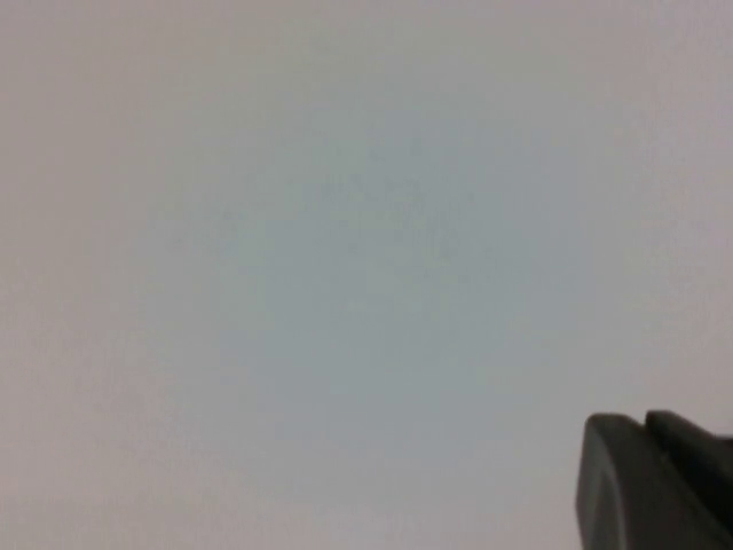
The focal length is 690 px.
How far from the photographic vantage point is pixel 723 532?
0.243ft

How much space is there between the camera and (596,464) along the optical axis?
0.10m

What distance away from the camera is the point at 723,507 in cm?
8.5

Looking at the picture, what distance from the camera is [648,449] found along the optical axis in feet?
0.31

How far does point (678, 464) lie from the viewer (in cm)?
9.3

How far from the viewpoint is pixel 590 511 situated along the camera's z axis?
0.351ft
